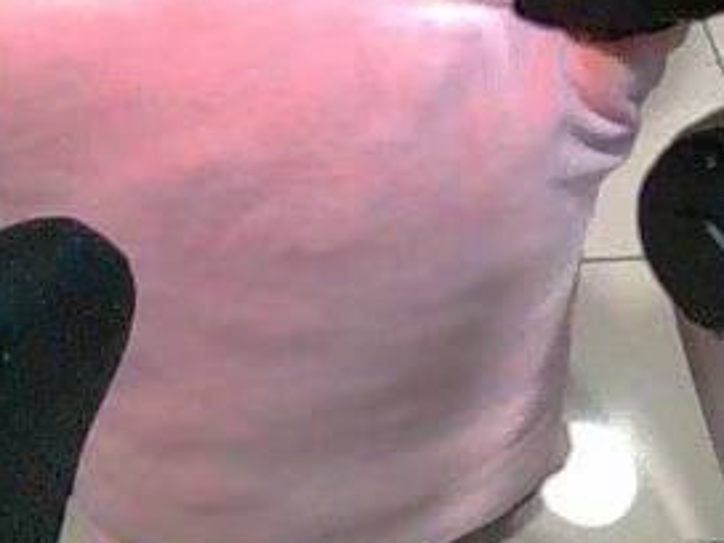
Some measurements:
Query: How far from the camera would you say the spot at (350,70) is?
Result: 341 millimetres.
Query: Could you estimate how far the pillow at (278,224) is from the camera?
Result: 364 millimetres.
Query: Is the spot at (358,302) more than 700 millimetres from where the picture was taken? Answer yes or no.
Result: No.
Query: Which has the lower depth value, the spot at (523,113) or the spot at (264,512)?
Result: The spot at (523,113).
